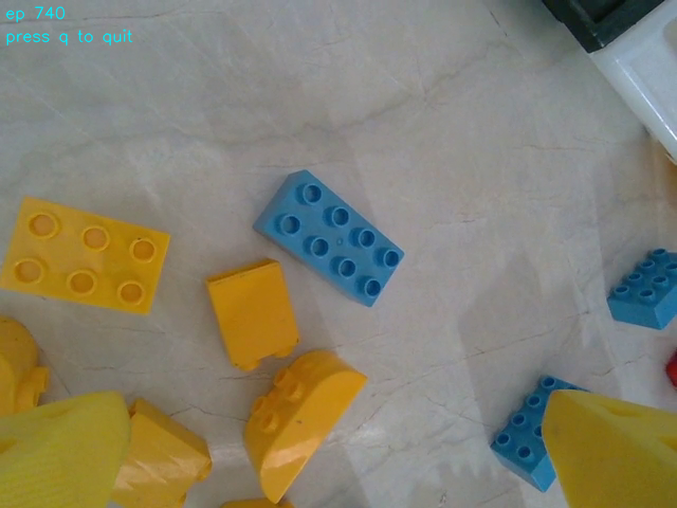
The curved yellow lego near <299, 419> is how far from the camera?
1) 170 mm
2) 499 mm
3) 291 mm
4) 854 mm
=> 1) 170 mm
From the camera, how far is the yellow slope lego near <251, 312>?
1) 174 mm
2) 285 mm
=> 1) 174 mm
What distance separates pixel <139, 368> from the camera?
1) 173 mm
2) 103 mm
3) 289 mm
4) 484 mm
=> 1) 173 mm
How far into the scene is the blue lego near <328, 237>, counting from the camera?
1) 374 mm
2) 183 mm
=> 2) 183 mm
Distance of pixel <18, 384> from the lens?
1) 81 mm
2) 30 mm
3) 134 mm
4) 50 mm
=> 3) 134 mm
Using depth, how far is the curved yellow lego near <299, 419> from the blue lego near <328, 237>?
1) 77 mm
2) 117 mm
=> 1) 77 mm
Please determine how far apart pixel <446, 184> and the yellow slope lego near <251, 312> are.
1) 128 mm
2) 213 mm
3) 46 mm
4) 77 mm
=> 1) 128 mm
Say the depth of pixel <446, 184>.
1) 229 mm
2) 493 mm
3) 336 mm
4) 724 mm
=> 1) 229 mm
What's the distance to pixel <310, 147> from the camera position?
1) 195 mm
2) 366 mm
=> 1) 195 mm
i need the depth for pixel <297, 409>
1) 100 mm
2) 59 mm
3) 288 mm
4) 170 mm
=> 4) 170 mm
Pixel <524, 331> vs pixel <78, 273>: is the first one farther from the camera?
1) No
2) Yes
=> 2) Yes
